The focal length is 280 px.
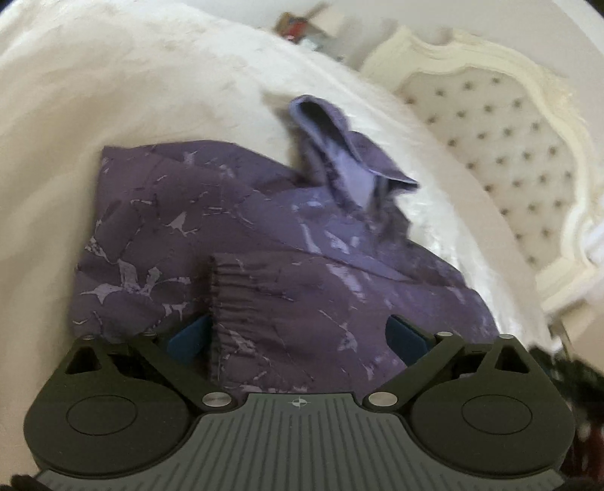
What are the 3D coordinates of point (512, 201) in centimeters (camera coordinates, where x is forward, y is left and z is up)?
(109.5, -107.8, 26.5)

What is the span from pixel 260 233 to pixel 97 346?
10.9cm

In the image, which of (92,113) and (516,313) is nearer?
(92,113)

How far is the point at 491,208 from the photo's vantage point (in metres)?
1.053

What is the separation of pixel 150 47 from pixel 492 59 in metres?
1.511

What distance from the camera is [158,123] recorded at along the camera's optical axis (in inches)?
7.26

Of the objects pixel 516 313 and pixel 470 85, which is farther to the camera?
pixel 470 85

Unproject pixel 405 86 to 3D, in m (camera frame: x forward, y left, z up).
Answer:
(1.189, -0.554, 0.872)

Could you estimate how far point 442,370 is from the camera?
2.79 inches

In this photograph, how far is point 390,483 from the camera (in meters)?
0.036

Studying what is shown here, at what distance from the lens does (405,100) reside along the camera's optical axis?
4.001 feet

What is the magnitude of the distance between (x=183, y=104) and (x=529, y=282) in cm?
134.7

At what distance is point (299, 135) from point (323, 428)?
32.7cm

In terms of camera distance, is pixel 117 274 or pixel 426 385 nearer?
pixel 426 385

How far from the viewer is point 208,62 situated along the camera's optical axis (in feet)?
0.960

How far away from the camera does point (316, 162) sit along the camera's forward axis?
288 mm

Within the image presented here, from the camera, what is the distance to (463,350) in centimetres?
8.0
